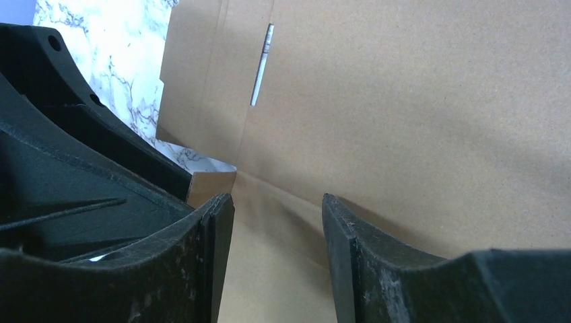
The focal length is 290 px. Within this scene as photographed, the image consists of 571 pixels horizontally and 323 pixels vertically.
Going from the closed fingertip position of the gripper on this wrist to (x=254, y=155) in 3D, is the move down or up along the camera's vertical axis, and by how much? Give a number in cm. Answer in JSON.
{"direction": "up", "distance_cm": 2.3}

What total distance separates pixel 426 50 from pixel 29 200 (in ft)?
0.602

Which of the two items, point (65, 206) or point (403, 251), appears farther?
point (65, 206)

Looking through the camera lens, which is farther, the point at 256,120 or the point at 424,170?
the point at 256,120

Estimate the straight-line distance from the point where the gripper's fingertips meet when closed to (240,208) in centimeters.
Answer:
4.8

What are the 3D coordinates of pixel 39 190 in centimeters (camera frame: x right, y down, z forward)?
(-10.5, 1.2, 12.2)

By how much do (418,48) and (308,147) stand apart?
0.232 ft

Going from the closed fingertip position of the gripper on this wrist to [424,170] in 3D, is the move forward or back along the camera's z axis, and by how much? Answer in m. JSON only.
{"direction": "back", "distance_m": 0.021}

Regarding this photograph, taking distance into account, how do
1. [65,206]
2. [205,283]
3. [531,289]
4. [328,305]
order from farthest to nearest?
[328,305] → [65,206] → [205,283] → [531,289]

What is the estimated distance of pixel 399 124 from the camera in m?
0.134

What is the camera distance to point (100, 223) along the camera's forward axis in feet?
0.435

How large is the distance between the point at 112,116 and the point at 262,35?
0.098m

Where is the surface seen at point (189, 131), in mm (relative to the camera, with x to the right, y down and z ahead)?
(-73, -24, 218)

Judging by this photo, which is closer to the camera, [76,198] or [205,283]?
[205,283]

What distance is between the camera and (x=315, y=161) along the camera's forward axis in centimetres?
15.8

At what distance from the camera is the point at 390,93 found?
13.6 centimetres

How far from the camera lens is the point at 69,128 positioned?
5.85 inches

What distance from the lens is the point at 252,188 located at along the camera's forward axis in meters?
0.183

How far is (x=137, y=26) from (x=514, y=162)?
29.3cm

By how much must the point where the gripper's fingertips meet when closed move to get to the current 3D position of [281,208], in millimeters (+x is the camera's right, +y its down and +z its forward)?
(2, 7, 21)

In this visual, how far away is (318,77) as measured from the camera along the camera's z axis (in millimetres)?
157

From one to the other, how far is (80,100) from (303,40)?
0.394 ft

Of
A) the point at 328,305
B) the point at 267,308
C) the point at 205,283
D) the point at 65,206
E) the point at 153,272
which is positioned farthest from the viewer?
the point at 267,308

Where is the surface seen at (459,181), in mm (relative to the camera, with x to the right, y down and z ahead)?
(71, 8, 120)

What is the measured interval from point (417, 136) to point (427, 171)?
0.054ft

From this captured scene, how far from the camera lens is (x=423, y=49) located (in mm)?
128

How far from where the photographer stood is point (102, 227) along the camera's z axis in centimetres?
13.4
